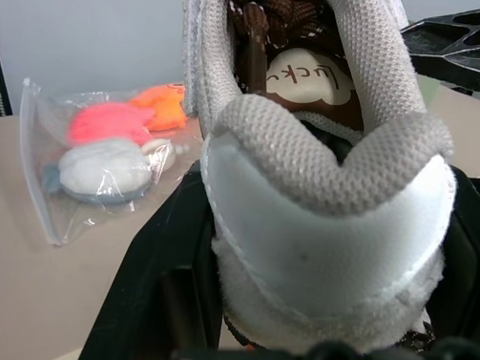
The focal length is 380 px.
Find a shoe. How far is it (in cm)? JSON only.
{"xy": [328, 179], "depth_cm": 5.6}
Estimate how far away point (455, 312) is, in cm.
6.3
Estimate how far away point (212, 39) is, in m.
0.08
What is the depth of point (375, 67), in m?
0.07
